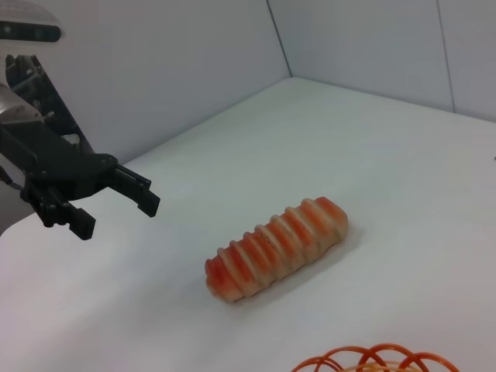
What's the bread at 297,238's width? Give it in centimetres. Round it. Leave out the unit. 5
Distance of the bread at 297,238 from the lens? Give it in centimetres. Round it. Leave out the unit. 43
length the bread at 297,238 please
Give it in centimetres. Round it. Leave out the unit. 15
